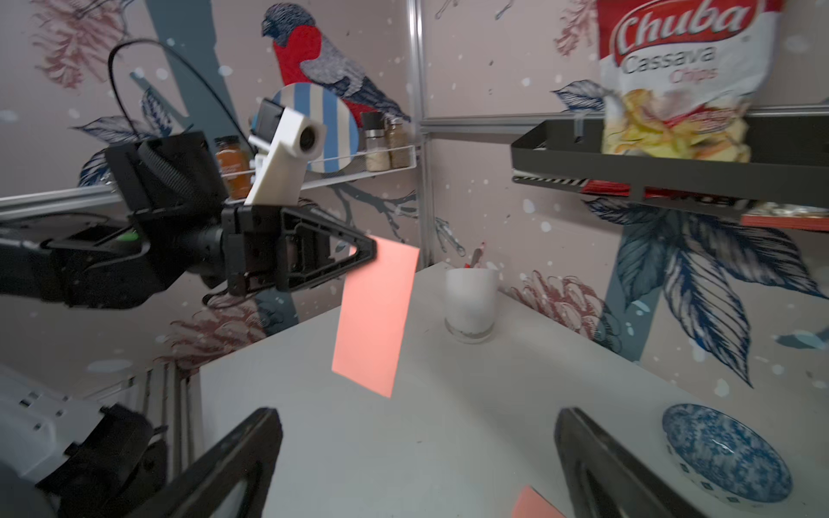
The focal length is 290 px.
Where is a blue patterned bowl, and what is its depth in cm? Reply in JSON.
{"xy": [718, 452], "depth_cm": 40.6}
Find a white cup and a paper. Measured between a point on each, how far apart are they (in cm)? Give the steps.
White cup: at (470, 283), depth ≈ 57.8 cm
Paper: at (378, 285), depth ≈ 23.1 cm
Difference across the image ≈ 14.2 cm
Depth difference = 57.8 − 23.1 = 34.7 cm
Total distance = √(difference across the image² + depth difference²) = √(14.2² + 34.7²) = 37.5 cm
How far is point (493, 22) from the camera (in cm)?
62.6
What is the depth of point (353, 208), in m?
0.830
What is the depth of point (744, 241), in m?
0.434
